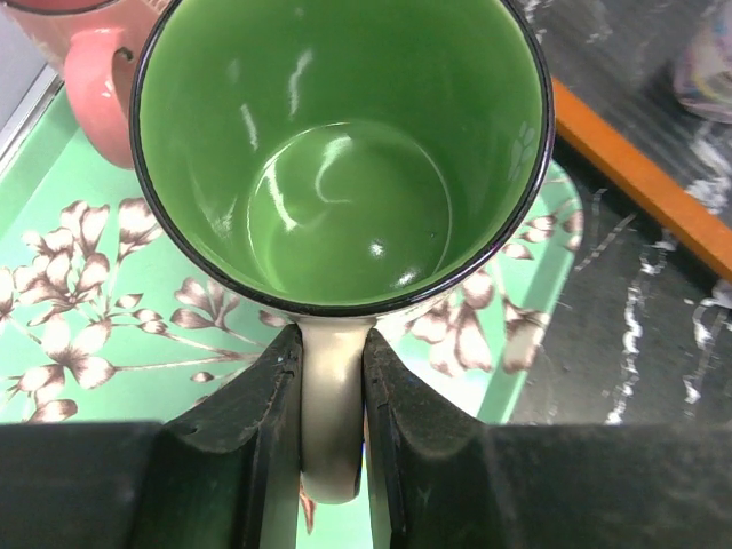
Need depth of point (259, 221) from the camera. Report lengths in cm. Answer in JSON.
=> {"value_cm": 15.9}
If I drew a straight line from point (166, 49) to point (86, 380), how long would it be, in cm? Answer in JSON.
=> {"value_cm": 20.6}
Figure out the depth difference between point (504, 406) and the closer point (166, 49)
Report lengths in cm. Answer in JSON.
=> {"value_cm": 13.5}
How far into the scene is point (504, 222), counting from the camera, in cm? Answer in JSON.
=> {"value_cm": 11.1}
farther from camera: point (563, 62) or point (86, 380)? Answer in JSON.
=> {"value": "point (563, 62)"}
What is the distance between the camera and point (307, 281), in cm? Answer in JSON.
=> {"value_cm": 15.5}
